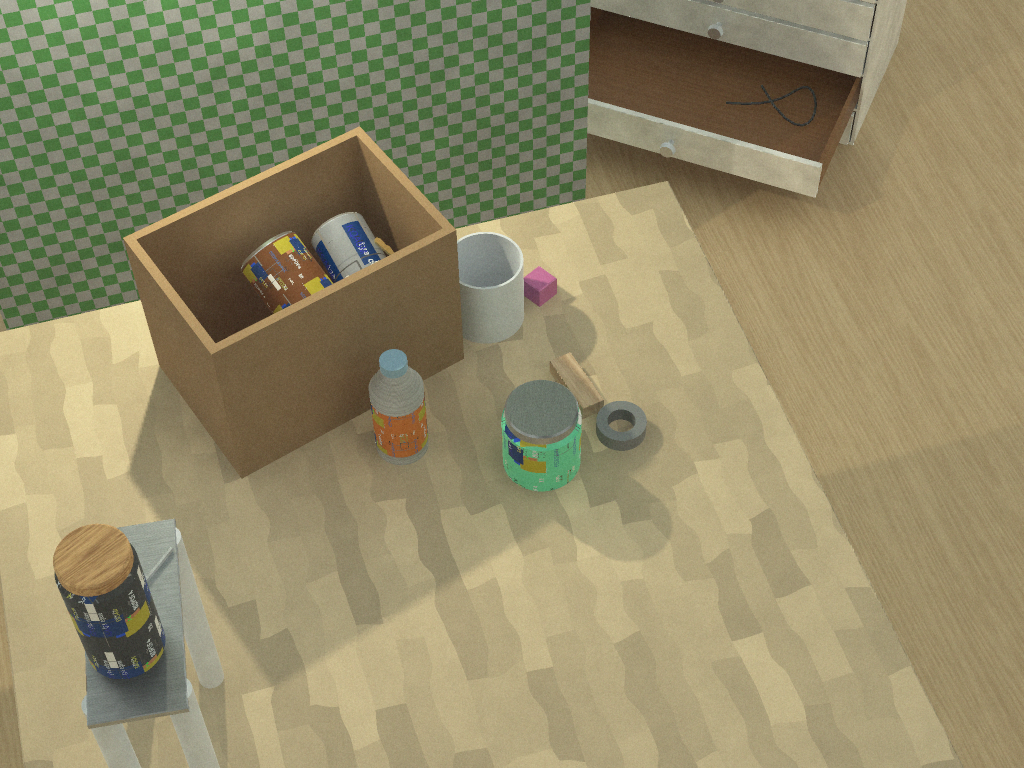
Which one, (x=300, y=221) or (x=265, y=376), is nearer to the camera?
(x=265, y=376)

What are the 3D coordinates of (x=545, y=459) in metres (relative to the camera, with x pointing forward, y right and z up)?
(1.824, 0.036, -0.082)

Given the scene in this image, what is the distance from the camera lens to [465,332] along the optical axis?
2008 mm

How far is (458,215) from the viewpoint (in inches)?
103.44

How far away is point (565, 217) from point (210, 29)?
1.759 ft

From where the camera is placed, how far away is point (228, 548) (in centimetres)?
183.8

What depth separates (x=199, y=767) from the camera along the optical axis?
1.528m

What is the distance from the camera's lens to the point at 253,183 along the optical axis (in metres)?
1.875

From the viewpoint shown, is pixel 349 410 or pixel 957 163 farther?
pixel 957 163

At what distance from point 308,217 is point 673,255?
0.458 metres

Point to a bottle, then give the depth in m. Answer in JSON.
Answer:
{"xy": [398, 410], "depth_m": 1.824}

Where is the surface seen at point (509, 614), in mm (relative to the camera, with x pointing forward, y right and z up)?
(1782, -3, -243)

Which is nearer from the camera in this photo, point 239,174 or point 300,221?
point 300,221

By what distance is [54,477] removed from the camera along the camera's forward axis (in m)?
1.901

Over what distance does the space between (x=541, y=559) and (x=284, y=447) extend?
0.322 m

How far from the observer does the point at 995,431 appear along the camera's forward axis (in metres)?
2.686

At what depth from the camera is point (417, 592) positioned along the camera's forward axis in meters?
1.800

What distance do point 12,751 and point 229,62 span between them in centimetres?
100.4
